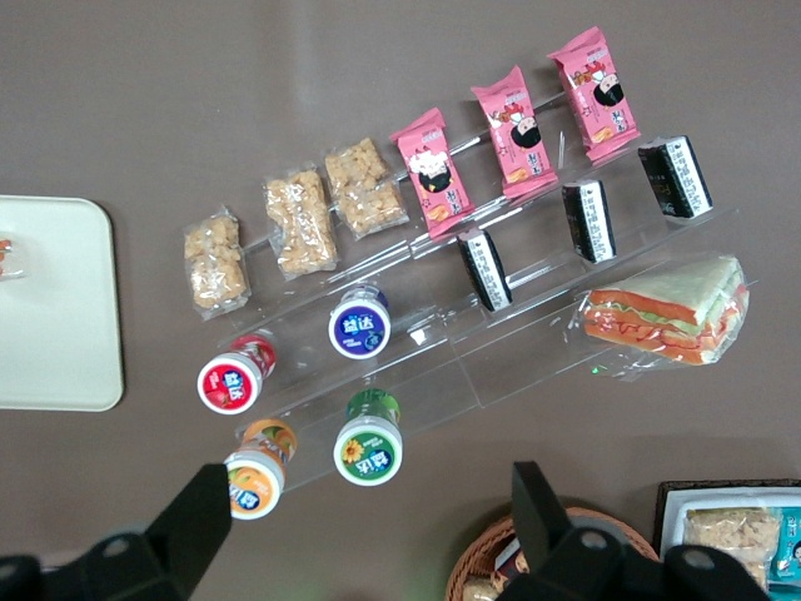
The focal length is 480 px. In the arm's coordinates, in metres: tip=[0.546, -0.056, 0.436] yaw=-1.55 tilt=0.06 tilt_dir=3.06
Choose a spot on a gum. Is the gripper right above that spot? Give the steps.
Gum: pixel (369, 441)
Where the gripper would land: (401, 277)
Error right in the picture ≈ -0.024 m
Error up in the picture ≈ -0.100 m
Picture right, in the arm's axes = (cos(yaw), sin(yaw)) = (cos(-1.55), sin(-1.55)) = (0.021, -1.000)
Picture up, in the arm's axes = (-sin(yaw), cos(yaw)) = (1.000, 0.021)
Move = error right × picture right + error up × picture up = -0.024 × (0.021, -1.000) + (-0.100) × (1.000, 0.021) = (-0.101, 0.022) m
Target = tip + move = (0.546, -0.056) + (-0.101, 0.022) = (0.445, -0.034) m
Distance to move = √((-0.101)² + 0.022²) = 0.103 m
Lined up (within 0.02 m)? 0.103 ≥ 0.02, so no
